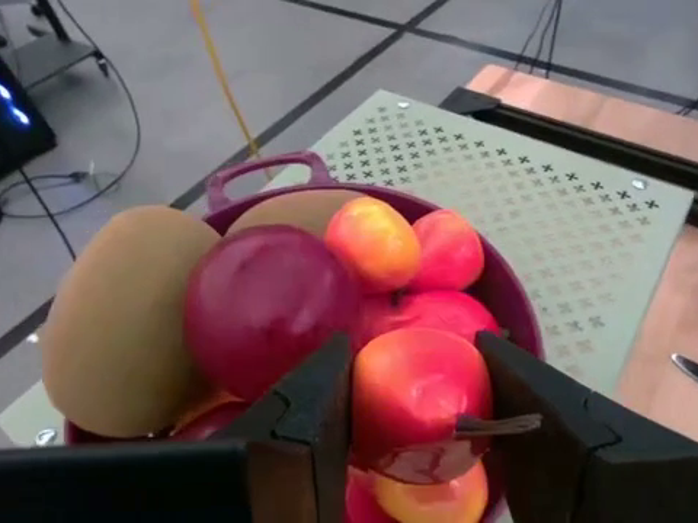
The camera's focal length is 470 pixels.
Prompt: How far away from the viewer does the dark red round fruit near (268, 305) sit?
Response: 10.9 centimeters

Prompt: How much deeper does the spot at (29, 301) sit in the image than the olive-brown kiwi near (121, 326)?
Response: 145.9 centimeters

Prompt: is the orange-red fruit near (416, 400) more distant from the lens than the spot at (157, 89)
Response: No

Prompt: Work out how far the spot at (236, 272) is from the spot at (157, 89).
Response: 259.2 centimeters

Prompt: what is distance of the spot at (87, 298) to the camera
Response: 12.9 centimeters

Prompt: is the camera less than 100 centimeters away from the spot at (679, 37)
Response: No

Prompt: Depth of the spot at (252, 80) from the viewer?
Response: 234.4 centimeters

